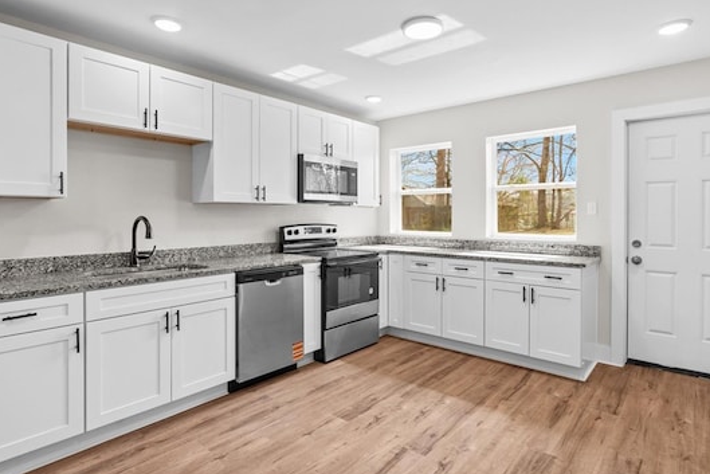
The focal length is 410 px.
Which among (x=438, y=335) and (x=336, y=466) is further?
(x=438, y=335)

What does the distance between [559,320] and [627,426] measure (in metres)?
0.89

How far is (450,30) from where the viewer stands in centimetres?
260

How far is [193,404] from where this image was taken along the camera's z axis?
111 inches

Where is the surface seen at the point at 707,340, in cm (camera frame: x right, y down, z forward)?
(275, 80, 322)

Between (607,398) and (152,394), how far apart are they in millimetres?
3014

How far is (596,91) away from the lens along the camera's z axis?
3.56 meters

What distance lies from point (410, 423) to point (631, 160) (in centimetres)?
284

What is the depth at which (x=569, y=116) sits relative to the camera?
12.2ft

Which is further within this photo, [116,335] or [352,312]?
[352,312]

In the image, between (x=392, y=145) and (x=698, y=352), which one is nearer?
(x=698, y=352)

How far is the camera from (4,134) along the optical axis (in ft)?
7.18

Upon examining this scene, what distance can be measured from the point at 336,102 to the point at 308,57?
127 centimetres

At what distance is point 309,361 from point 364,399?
83cm

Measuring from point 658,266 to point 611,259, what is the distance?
13.2 inches

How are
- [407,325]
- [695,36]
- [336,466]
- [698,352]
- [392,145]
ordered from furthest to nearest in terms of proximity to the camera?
1. [392,145]
2. [407,325]
3. [698,352]
4. [695,36]
5. [336,466]

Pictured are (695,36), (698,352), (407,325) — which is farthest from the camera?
(407,325)

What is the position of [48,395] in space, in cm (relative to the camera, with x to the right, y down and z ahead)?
(-154, 79, 212)

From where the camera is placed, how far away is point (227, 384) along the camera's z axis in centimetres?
300

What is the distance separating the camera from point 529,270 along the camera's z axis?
3.40m

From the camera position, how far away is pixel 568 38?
271cm

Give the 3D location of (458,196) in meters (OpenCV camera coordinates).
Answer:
(1.13, -0.44, 4.49)

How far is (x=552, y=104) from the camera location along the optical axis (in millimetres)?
3812
